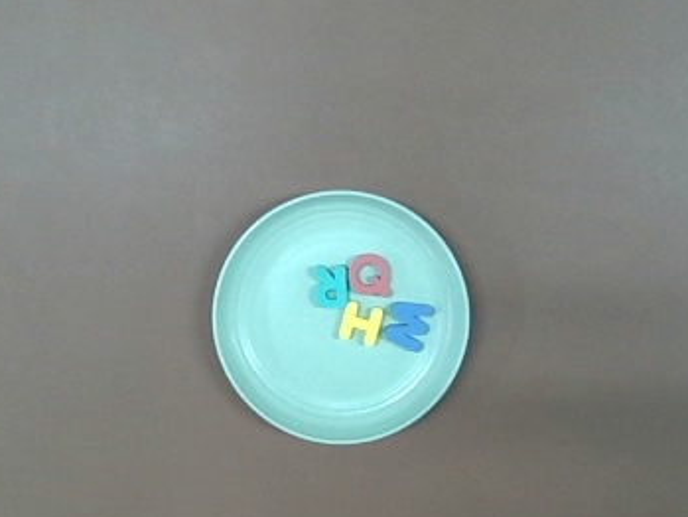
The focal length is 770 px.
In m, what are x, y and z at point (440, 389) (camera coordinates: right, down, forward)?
(0.075, 0.103, 0.594)

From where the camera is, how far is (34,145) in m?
0.605

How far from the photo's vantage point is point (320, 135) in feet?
1.986

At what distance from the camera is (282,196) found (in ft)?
1.998

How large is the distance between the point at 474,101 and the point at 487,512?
0.336 meters

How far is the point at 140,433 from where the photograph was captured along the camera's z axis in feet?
2.053

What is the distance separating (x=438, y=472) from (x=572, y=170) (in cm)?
26.7

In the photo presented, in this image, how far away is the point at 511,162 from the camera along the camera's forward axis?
0.607m

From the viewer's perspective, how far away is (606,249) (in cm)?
61.3

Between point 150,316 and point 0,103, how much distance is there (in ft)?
0.667

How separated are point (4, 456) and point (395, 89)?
44.2 centimetres

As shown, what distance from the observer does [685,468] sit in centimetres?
63.0

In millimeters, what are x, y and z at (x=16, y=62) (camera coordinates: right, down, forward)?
(-255, -152, 599)

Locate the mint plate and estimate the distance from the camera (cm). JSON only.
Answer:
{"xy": [271, 332], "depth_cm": 61.5}

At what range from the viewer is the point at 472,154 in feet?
1.991
